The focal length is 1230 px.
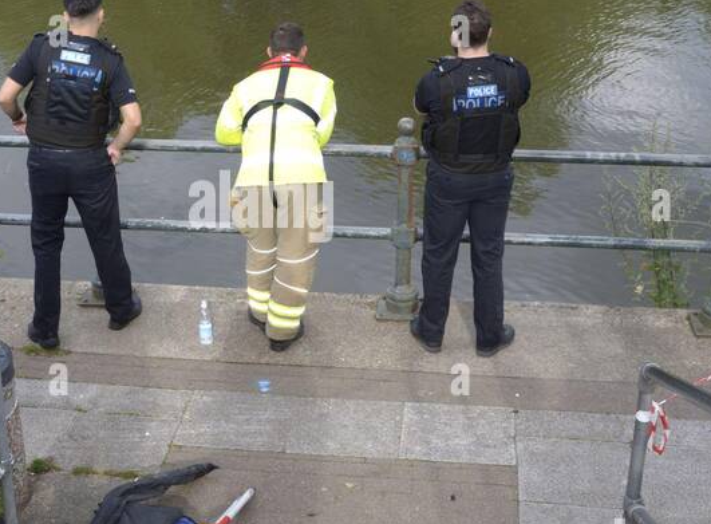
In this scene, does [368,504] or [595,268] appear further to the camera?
[595,268]

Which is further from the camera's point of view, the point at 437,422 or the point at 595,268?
the point at 595,268

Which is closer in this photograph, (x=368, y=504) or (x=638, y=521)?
(x=638, y=521)

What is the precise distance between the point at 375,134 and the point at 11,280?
23.0 feet

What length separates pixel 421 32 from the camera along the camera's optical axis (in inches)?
698

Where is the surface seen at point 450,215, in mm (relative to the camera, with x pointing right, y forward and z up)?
(502, 6662, 250)

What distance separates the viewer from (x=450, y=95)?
6.34 meters

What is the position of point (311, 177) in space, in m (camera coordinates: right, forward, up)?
(-0.24, 6.65, 0.45)

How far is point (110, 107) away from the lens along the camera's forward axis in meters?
6.55

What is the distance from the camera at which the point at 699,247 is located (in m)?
7.10

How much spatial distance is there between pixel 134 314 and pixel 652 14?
13417mm

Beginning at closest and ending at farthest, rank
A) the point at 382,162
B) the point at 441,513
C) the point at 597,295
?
1. the point at 441,513
2. the point at 597,295
3. the point at 382,162

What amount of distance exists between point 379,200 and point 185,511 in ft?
25.1

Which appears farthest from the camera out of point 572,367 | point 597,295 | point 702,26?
point 702,26

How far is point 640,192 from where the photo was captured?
471 inches

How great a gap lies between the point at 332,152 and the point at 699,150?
775 centimetres

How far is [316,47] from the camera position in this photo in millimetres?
17103

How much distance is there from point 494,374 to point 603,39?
11699 mm

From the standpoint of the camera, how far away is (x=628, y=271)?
454 inches

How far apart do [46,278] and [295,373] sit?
1484 millimetres

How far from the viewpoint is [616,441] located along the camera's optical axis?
613cm

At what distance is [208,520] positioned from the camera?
17.9 feet

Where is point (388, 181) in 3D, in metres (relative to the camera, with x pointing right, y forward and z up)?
(0.34, 13.12, 0.85)
